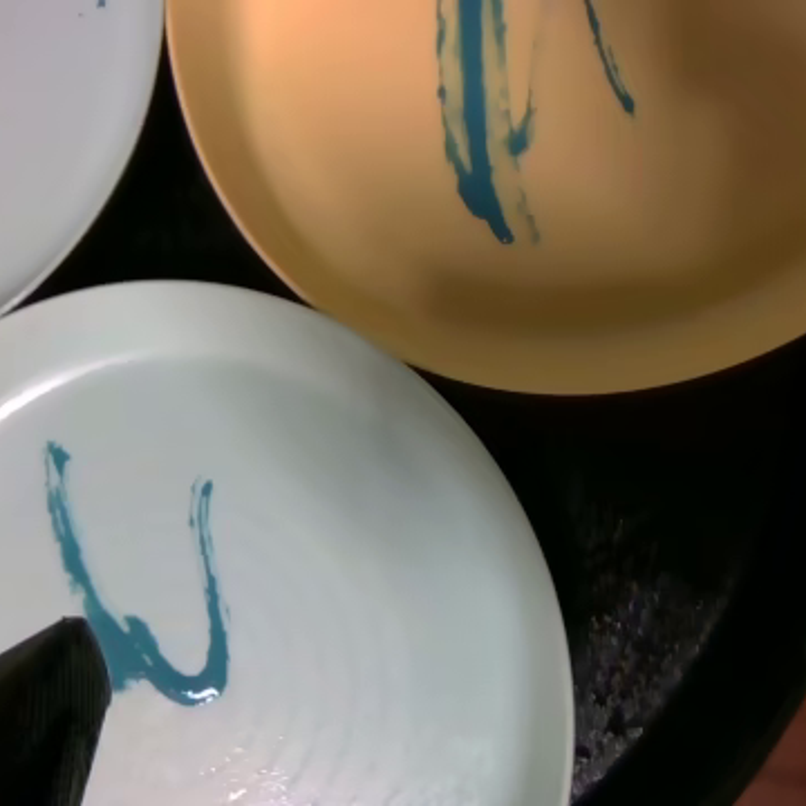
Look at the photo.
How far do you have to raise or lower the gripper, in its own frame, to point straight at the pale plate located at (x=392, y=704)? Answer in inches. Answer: down by 2.6in
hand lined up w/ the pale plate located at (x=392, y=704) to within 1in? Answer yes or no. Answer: no
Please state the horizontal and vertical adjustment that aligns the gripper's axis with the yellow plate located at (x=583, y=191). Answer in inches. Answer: right by 1.3in / up by 1.8in
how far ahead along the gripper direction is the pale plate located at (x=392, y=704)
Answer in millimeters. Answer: 54mm
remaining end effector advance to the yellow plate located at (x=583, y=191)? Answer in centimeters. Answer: 10.0cm
